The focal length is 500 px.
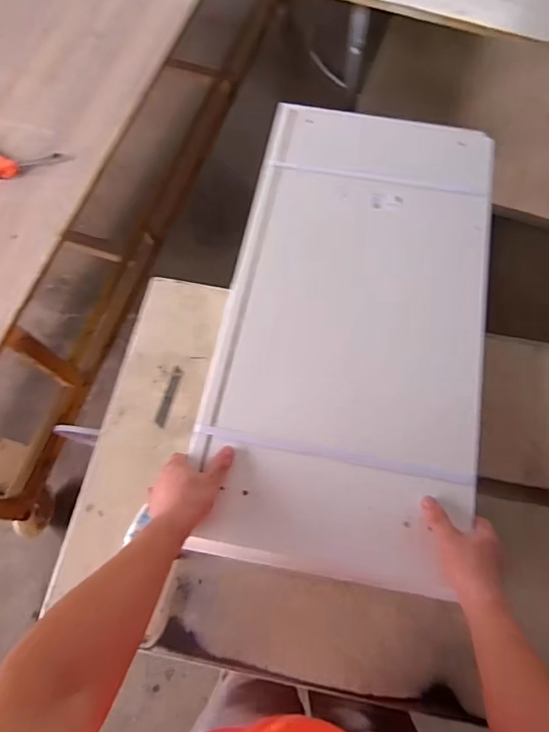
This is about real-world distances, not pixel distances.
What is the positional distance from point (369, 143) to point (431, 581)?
0.773 metres

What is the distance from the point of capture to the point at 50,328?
175.1cm

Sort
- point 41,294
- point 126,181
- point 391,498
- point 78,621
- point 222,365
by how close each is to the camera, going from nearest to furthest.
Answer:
1. point 78,621
2. point 391,498
3. point 222,365
4. point 126,181
5. point 41,294

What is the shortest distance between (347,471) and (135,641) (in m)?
0.337

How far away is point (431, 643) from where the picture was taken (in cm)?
69.2

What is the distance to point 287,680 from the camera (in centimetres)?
69.7

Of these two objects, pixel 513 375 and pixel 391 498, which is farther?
pixel 513 375

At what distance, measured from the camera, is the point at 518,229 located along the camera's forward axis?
1.910 metres

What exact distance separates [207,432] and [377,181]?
55.2 cm

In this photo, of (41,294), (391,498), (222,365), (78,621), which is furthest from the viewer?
(41,294)

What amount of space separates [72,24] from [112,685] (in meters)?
1.304

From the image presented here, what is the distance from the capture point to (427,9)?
3.749ft

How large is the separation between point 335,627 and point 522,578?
295 millimetres

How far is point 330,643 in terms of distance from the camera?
2.310ft

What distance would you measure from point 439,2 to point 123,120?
0.808m

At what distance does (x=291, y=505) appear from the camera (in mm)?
702

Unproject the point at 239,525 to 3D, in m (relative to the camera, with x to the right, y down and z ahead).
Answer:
(-0.046, 0.218, 0.695)

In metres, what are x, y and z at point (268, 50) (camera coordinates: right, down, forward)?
(-0.019, -1.363, 2.123)

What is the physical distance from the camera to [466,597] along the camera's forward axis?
58.2 centimetres

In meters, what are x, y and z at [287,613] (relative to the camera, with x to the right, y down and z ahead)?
(0.021, 0.353, 0.725)

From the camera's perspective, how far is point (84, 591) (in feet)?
1.519

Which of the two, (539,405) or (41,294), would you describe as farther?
(41,294)

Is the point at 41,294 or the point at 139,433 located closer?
the point at 139,433
